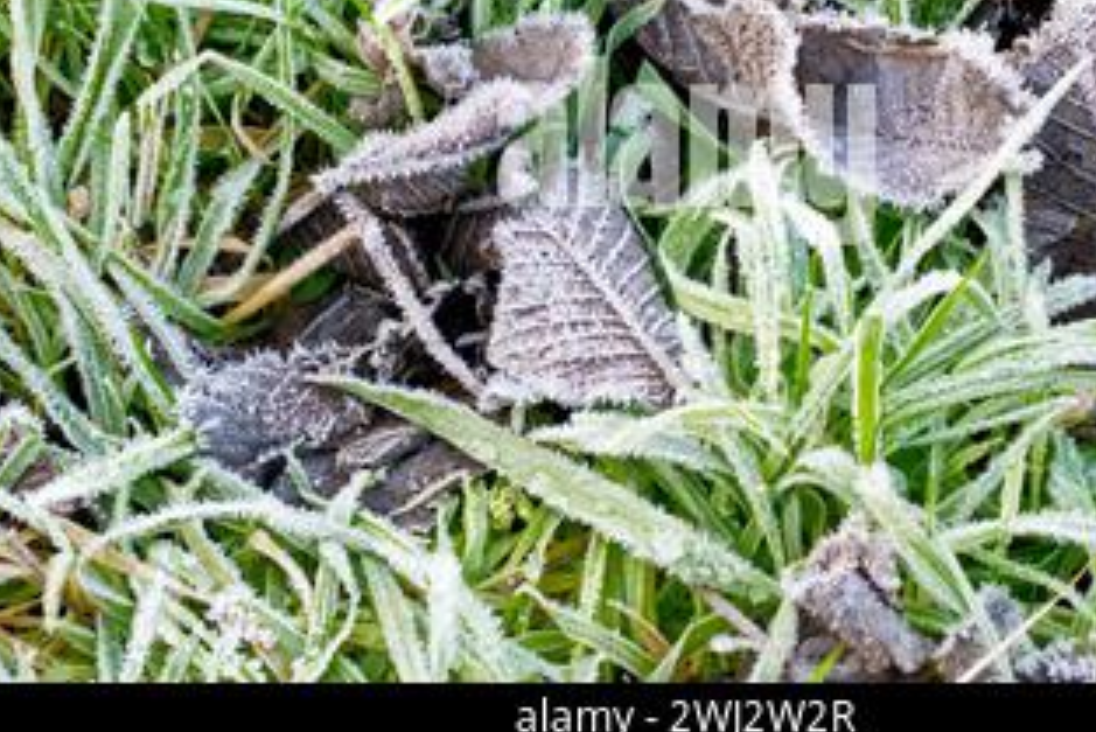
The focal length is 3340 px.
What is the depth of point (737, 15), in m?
0.623
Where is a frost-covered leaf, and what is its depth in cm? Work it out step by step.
Position in the image: (576, 492)
Edges: (337, 383), (772, 593)
Size in pixels = √((772 - 337)² + (593 - 383)²) = 483 px
Physical size ≈ 8.4 cm
Depth = focal length · physical size / size in pixels = 3340 · 8.4 / 483 = 58.1 cm
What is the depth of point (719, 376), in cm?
58.8
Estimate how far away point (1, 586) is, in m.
0.595
